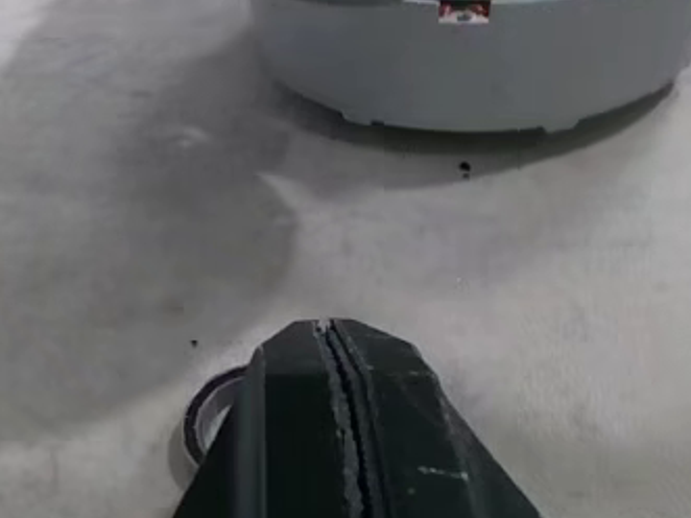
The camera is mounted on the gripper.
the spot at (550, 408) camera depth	112 mm
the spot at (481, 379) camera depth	116 mm
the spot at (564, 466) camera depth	106 mm
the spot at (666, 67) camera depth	159 mm
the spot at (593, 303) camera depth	127 mm
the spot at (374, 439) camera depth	71 mm
